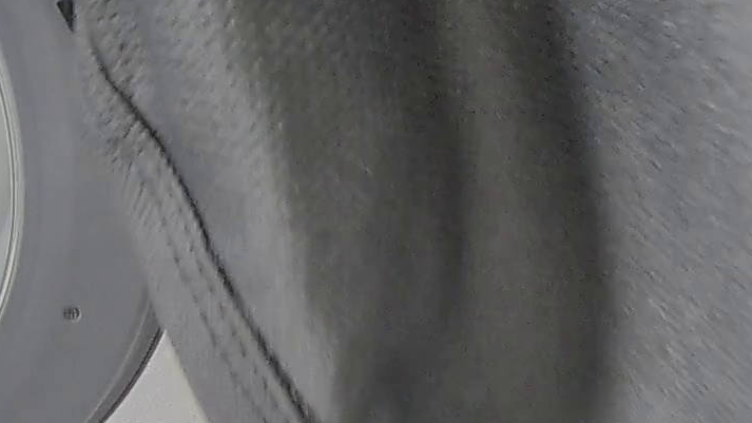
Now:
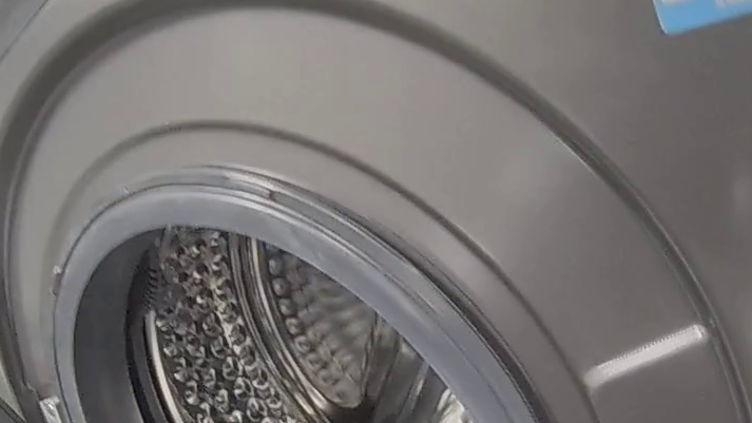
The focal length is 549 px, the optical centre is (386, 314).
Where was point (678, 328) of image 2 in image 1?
out of view
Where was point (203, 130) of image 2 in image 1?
out of view
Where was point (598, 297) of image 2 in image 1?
out of view
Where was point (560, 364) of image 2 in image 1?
out of view
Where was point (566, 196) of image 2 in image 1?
out of view
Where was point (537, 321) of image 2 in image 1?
out of view
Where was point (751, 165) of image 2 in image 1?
out of view
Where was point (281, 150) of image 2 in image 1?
out of view
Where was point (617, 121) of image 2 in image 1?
out of view
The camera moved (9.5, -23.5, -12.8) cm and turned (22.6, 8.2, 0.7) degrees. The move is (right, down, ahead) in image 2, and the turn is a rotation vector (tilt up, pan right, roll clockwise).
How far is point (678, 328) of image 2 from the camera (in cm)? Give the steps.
In image 1: out of view, so can't triangulate
Depth ≈ 15.0 cm
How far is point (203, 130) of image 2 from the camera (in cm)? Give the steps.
In image 1: out of view, so can't triangulate
Depth ≈ 20.8 cm
